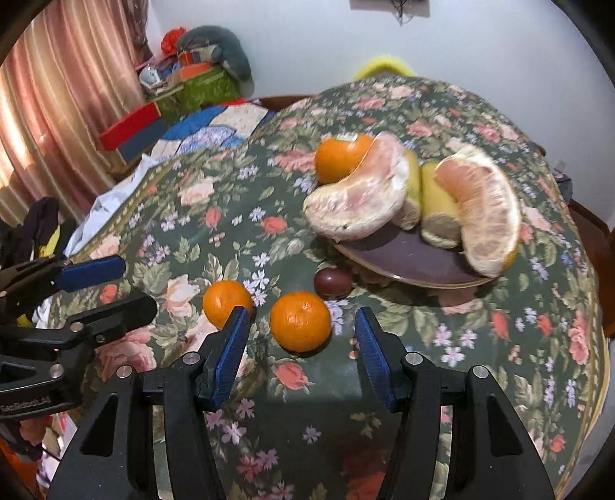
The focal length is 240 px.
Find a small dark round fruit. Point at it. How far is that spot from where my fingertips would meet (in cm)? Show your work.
Where the fingertips would meet: at (302, 320), depth: about 12.9 cm
Small dark round fruit: at (333, 284), depth: about 15.7 cm
Ahead = object depth - fingertip depth = 15.7 - 12.9 = 2.8 cm
Right of the fingertips: about 2.1 cm
Down from the fingertips: about -1.7 cm
Straight-line distance = sqrt(ahead^2 + right^2 + down^2) = sqrt(2.8^2 + 2.1^2 + (-1.7)^2) = 3.9 cm
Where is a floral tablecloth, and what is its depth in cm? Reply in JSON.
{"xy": [481, 327], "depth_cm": 12.5}
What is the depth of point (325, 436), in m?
0.104
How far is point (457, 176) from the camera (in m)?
0.155
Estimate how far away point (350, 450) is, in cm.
9.7
